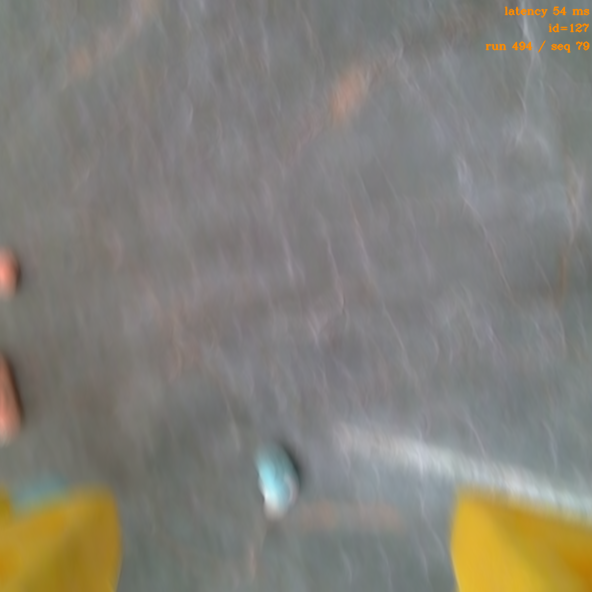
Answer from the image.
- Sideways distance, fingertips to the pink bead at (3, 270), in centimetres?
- left 18.8 cm
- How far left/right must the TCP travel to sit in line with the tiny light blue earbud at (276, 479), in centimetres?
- left 0.3 cm
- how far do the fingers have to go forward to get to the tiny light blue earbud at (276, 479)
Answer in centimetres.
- 11.2 cm
